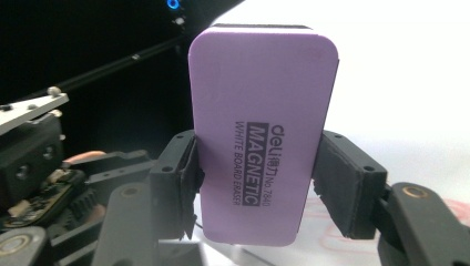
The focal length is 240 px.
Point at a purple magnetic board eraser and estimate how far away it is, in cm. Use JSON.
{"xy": [263, 68], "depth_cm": 7.8}
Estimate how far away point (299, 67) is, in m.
0.077
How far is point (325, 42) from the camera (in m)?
0.073
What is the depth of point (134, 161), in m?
0.180
